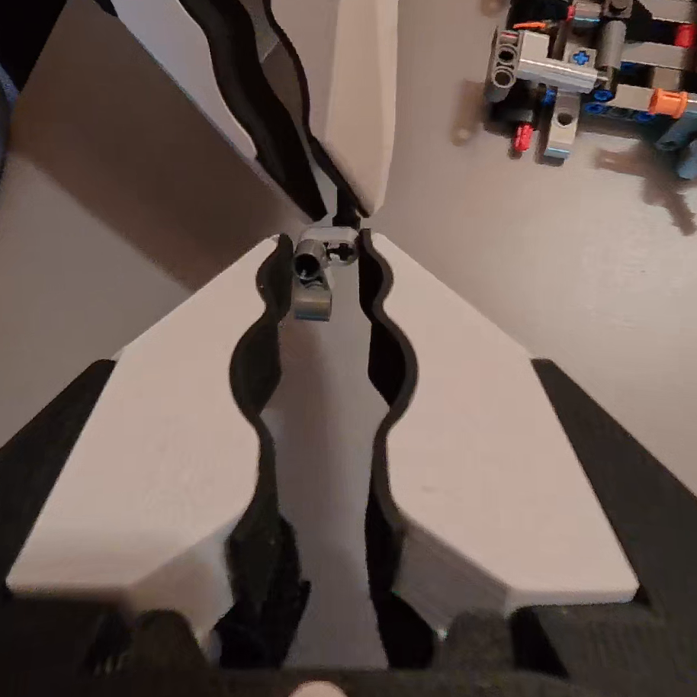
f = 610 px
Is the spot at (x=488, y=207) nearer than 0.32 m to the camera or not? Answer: Yep
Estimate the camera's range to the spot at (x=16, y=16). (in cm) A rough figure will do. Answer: Approximately 31 cm
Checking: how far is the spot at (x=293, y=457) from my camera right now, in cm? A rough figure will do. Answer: Approximately 20 cm
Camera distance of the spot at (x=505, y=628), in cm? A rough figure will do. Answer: Approximately 6 cm
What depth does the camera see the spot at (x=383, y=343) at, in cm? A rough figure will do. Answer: Approximately 11 cm
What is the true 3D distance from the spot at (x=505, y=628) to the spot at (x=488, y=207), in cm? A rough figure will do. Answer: Approximately 16 cm
